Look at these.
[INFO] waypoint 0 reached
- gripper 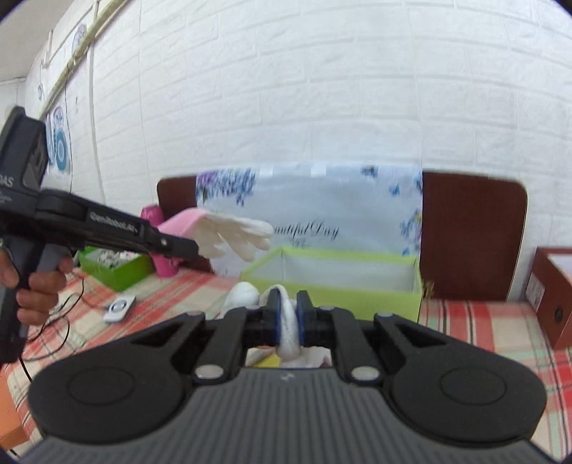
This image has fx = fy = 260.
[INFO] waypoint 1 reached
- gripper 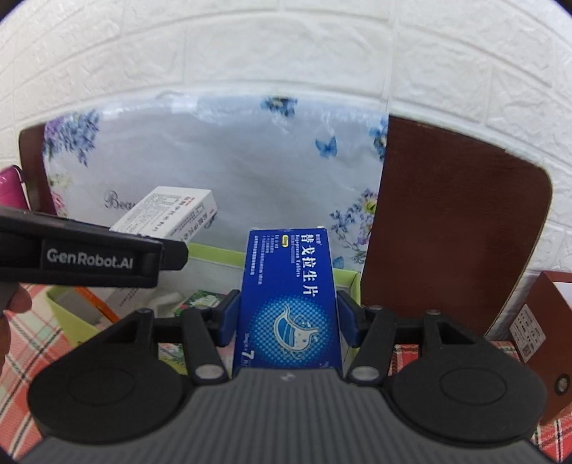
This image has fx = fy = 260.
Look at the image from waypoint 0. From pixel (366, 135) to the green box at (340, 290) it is 27.2cm.
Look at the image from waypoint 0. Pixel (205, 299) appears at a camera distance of 54.6cm.
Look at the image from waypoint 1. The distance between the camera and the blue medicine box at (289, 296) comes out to 13.2cm.
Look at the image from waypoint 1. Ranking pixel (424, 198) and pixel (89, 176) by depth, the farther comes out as pixel (89, 176).
